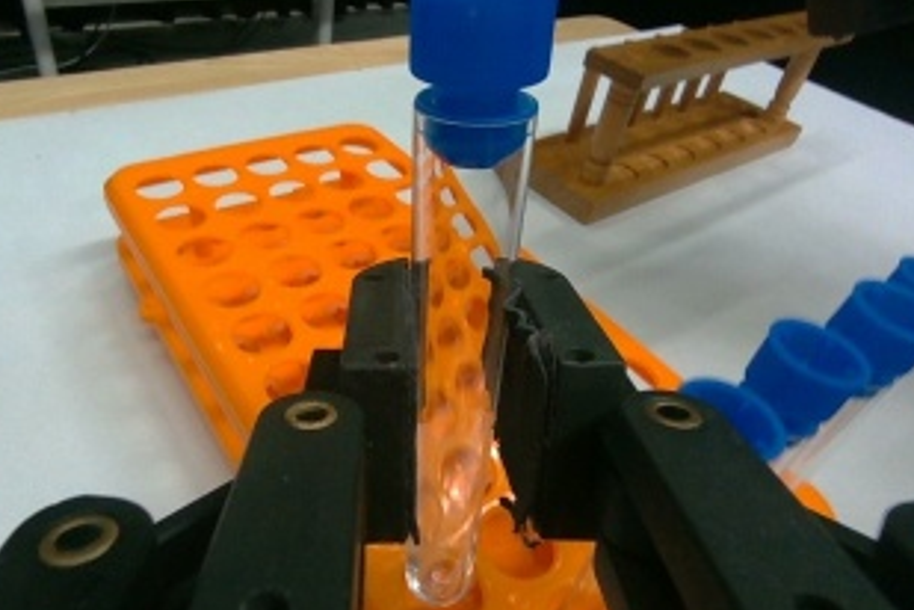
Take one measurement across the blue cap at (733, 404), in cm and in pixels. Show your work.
True size ~ 1.6 cm
Opposite edges: (702, 379), (785, 446)
Size in the image = sqrt((785 - 702)**2 + (446 - 379)**2) = 107 px
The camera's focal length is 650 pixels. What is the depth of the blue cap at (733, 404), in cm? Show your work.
Distance from the camera = focal length * true size / size in the image = 650 * 1.6 / 107 = 9.7 cm
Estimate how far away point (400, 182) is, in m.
0.269
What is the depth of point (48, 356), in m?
0.238
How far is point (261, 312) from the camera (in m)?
0.199
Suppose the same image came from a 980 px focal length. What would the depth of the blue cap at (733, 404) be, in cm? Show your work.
Distance from the camera = focal length * true size / size in the image = 980 * 1.6 / 107 = 14.7 cm
